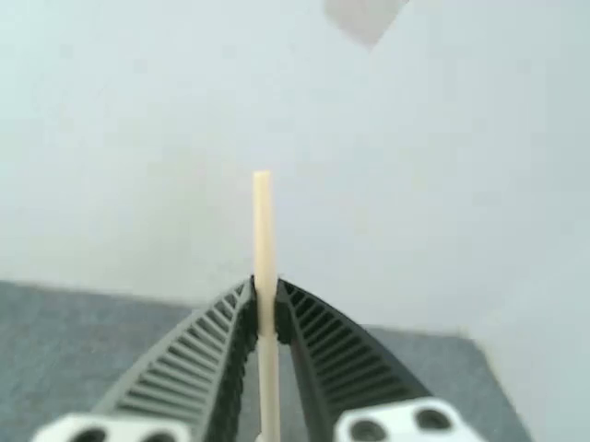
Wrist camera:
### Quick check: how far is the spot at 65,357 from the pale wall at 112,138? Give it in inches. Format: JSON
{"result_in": 8}

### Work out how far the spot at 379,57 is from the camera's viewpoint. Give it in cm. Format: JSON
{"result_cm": 35}

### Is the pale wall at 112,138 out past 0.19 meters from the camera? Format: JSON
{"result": true}

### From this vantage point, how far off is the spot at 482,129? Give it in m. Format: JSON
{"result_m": 0.43}

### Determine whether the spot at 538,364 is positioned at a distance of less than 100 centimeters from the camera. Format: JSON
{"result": true}

